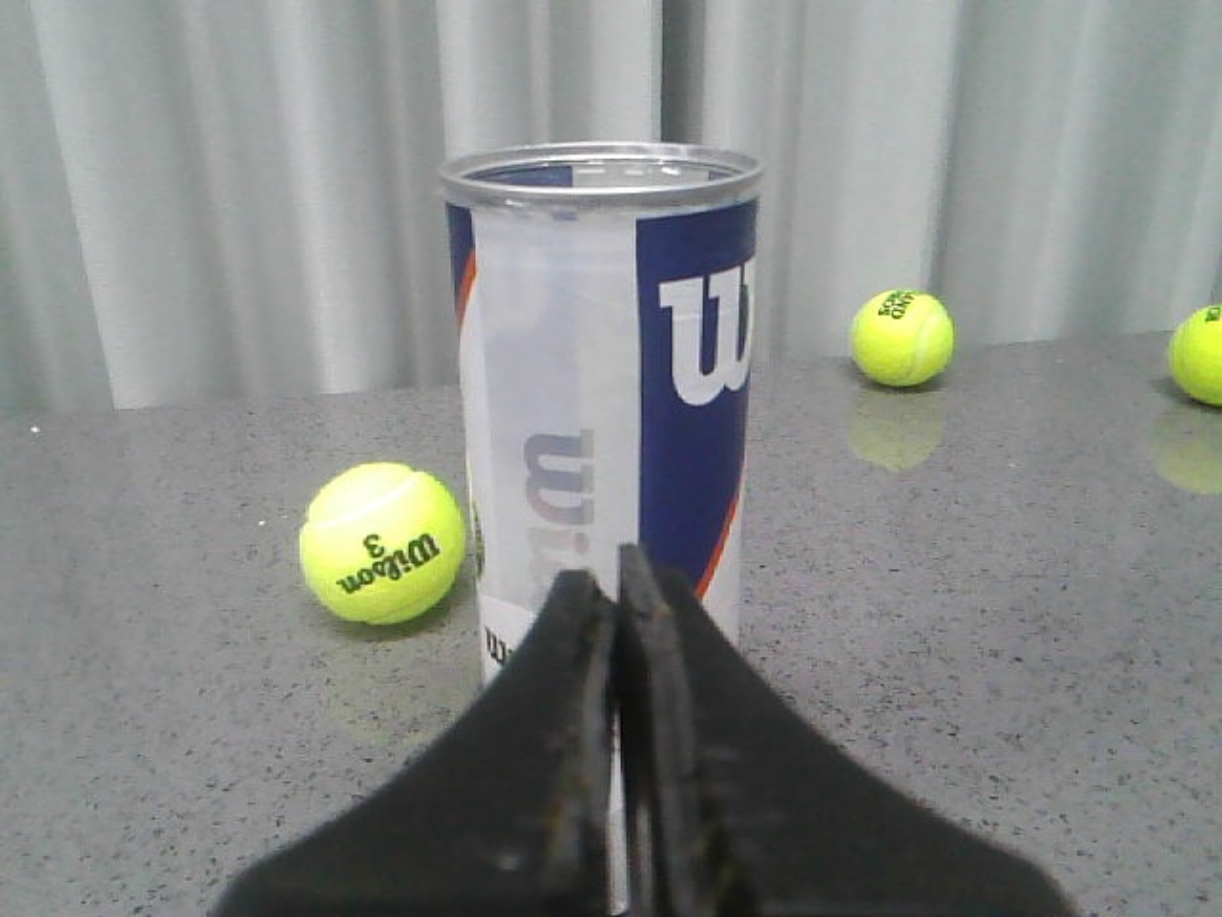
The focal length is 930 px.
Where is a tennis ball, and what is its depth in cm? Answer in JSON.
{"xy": [384, 539], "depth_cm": 37.7}
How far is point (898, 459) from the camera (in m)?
0.550
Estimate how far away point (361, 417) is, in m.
0.620
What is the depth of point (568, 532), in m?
0.223
